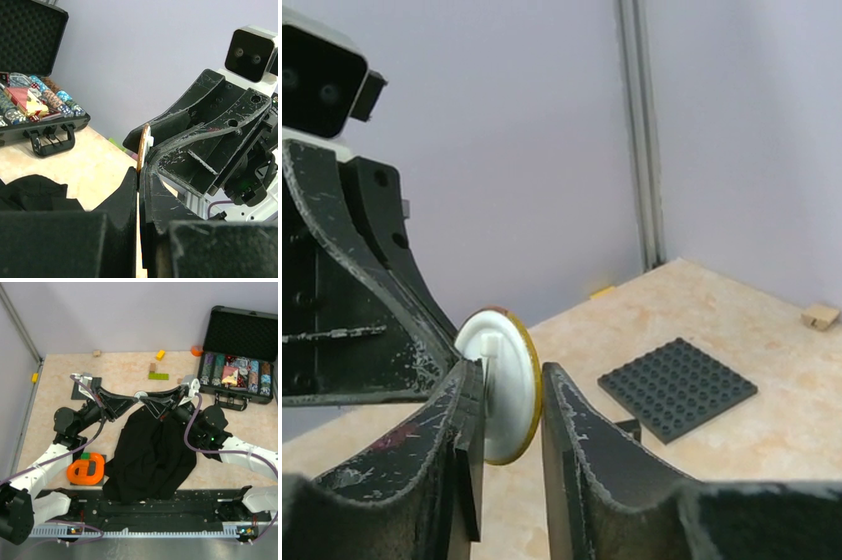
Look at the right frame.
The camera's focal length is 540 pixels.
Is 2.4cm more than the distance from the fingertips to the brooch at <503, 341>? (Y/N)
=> Y
